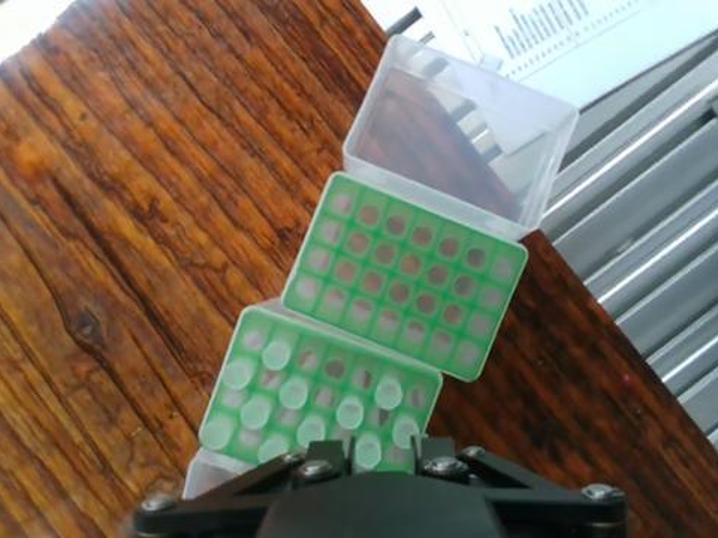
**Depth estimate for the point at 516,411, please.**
around 52.6 cm

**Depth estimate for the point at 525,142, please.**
around 51.5 cm

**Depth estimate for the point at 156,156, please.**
around 52.8 cm

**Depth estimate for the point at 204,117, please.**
around 52.5 cm

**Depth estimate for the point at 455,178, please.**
around 51.9 cm

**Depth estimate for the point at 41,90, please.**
around 53.0 cm

